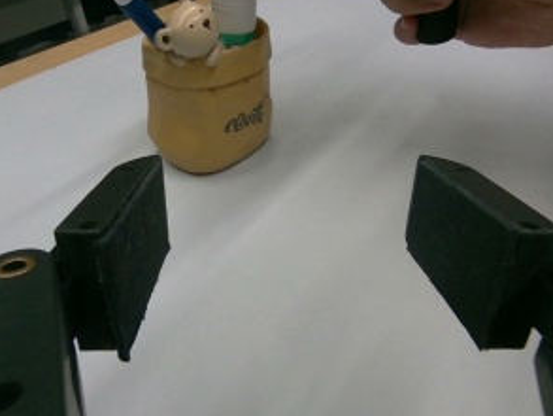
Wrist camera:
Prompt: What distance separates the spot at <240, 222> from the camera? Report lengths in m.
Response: It's 0.237 m away.

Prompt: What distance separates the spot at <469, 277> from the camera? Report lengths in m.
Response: It's 0.088 m away.

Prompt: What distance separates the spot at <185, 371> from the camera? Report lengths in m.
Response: It's 0.173 m away.

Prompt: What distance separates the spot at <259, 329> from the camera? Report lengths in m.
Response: It's 0.188 m away.

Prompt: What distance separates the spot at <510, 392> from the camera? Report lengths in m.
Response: It's 0.169 m away.

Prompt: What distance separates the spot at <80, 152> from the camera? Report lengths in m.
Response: It's 0.287 m away.

